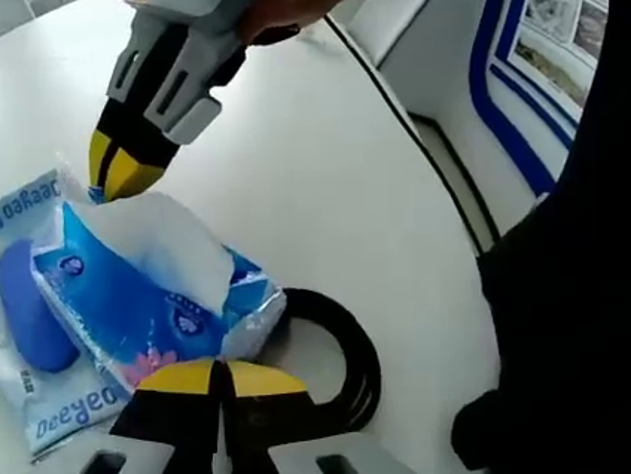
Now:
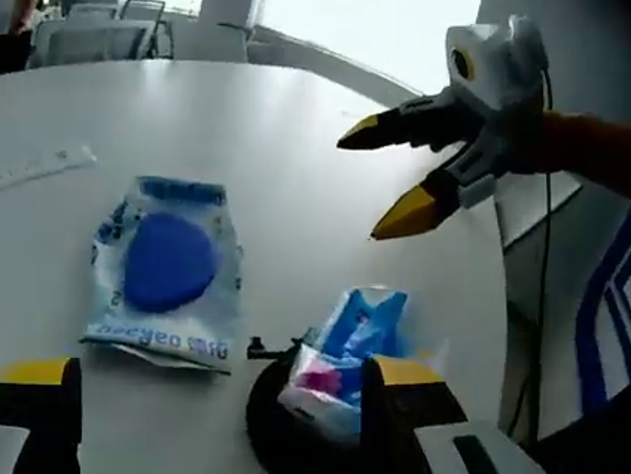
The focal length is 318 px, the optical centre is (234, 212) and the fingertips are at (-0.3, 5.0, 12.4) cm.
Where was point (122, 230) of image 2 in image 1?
out of view
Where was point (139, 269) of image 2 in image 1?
[24, 330]
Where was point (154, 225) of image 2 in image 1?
[9, 266]
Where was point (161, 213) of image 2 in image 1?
[10, 246]
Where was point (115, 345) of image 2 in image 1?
[61, 442]
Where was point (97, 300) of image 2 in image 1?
[12, 398]
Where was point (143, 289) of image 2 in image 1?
[44, 351]
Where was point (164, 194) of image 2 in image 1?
[2, 221]
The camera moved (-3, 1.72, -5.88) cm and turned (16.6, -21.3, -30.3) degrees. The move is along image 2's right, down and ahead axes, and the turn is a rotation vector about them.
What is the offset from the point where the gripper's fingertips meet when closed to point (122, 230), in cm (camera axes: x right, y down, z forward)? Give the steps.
Same point in image 1: out of view, so can't triangulate
Depth ≈ 28.6 cm
Right of the camera ≈ -10.6 cm
Down from the camera ≈ 1.7 cm
From the fingertips = (right, down, depth) - fingertips = (-10.6, 1.7, 28.6) - (-0.3, 5.0, 12.4) = (-10.3, -3.3, 16.2) cm
Between the fingers? no
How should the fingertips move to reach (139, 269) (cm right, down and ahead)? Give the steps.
Same point in image 1: (24, 330)
Lens distortion: too large to triangulate
Depth ≈ 25.4 cm
Right of the camera ≈ -8.0 cm
Down from the camera ≈ 4.7 cm
From the fingertips = (right, down, depth) - fingertips = (-8.0, 4.7, 25.4) - (-0.3, 5.0, 12.4) = (-7.7, -0.3, 13.0) cm
Between the fingers? no
